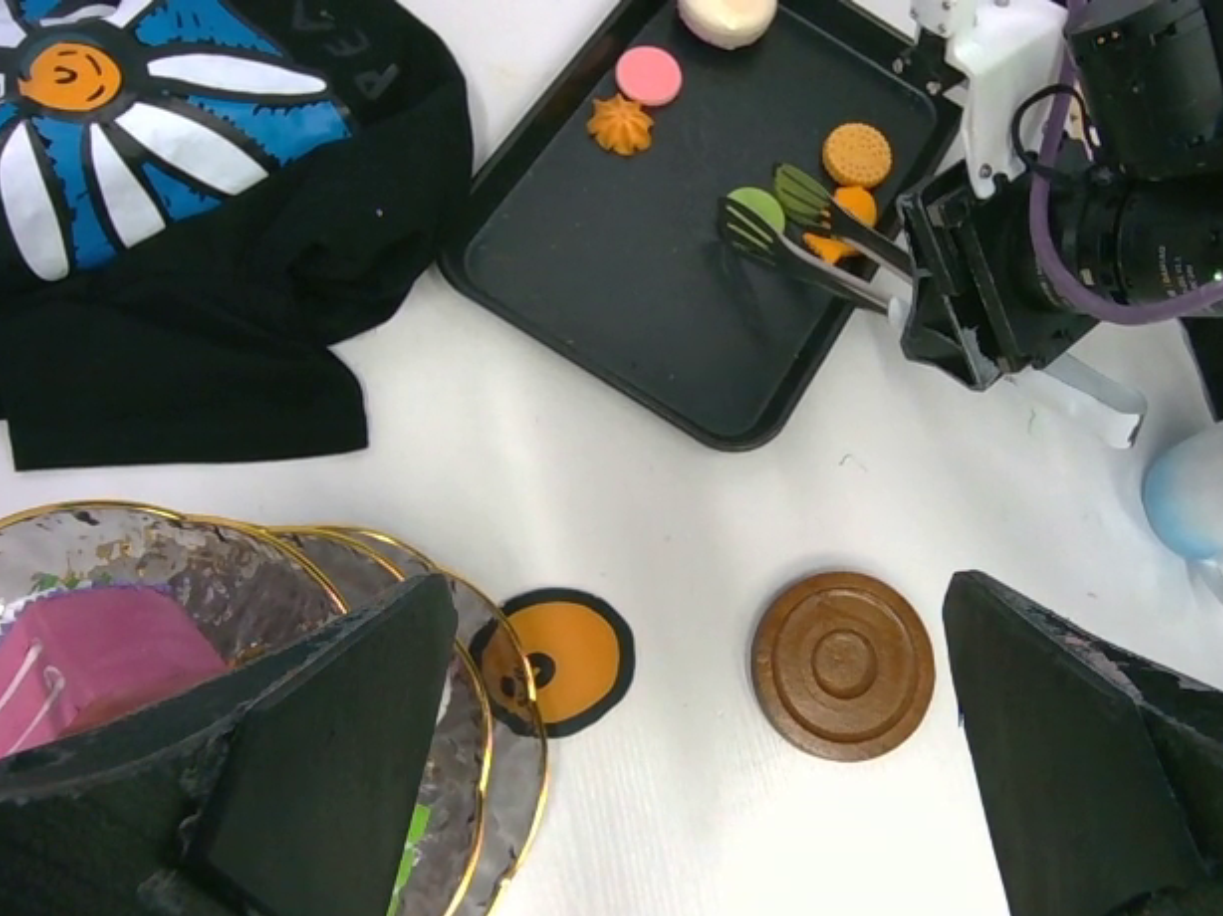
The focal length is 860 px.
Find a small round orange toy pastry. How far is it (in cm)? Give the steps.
Position in the image: (855, 148)
Endpoints: (823, 156), (891, 156)
Span in pixels = 891 - 823 = 68 px
Physical span ≈ 4.8 cm
Depth = focal length * physical span / span in pixels = 860 * 4.8 / 68 = 60.7 cm
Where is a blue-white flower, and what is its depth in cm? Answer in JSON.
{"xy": [94, 114], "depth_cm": 41.7}
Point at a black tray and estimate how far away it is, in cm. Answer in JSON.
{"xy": [586, 253], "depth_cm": 54.6}
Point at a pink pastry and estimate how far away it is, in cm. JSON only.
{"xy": [100, 648], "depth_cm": 20.6}
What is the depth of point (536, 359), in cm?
52.4
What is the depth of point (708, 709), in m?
0.490
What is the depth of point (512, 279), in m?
0.532
